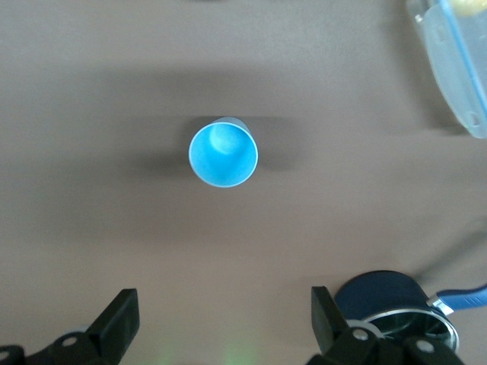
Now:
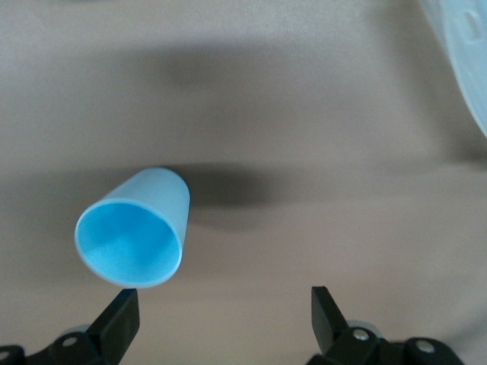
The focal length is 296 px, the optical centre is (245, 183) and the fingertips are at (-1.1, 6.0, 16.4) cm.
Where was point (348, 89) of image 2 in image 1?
[363, 71]
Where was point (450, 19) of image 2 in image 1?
[428, 30]
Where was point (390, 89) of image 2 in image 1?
[391, 73]
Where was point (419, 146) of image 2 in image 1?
[408, 115]
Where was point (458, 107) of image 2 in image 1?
[434, 89]
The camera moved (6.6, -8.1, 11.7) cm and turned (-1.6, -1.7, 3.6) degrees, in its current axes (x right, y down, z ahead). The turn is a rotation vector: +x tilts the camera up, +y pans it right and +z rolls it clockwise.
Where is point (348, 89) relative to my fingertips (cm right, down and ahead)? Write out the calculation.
Same point in image 1: (363, 71)
Lens distortion: small
Without the rotation = (363, 71) rotated by (1.6, 1.7, -3.6) degrees = (367, 52)
Shift in y = 52 - 89 = -37 px
Pixels from centre = 52 - 183 = -131 px
Depth = (focal length * move down - pixels from centre * move ahead) / shift = (296 * (-8.1) - (-131) * 11.7) / (-37) = (-2397.6 - (-1532.7)) / (-37) = -864.9 / (-37) = 23.4 cm
Right of the camera = (x - centre x) * depth / focal length = (348 - 245) * 23.4 / 296 = 8.1 cm
Down from the camera = (y - centre y) * depth / focal length = (89 - 183) * 23.4 / 296 = -7.4 cm
From the fingertips = (right, down, depth) - fingertips = (8.1, -7.4, 23.4) - (-1.1, 6.0, 16.4) = (9.2, -13.4, 7.0) cm
Is that point where the fingertips would close? no
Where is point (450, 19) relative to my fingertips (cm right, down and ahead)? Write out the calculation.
Same point in image 1: (428, 30)
Lens distortion: small, but the point shifts too little to triangulate reliably
Depth: about 16.5 cm
Right of the camera: about 11.6 cm
Down from the camera: about -9.3 cm
From the fingertips = (right, down, depth) - fingertips = (11.6, -9.3, 16.5) - (-1.1, 6.0, 16.4) = (12.7, -15.3, 0.1) cm
Is that point where the fingertips would close? no
